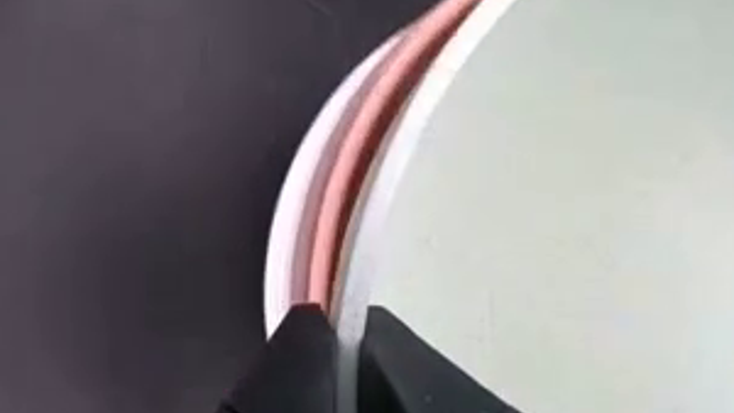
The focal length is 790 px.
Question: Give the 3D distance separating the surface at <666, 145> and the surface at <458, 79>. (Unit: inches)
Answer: 1.6

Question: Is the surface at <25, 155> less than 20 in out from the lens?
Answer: yes

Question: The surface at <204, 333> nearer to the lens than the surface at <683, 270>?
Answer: no

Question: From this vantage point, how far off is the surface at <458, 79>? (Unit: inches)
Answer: 4.5

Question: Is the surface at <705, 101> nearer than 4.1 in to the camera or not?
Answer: no

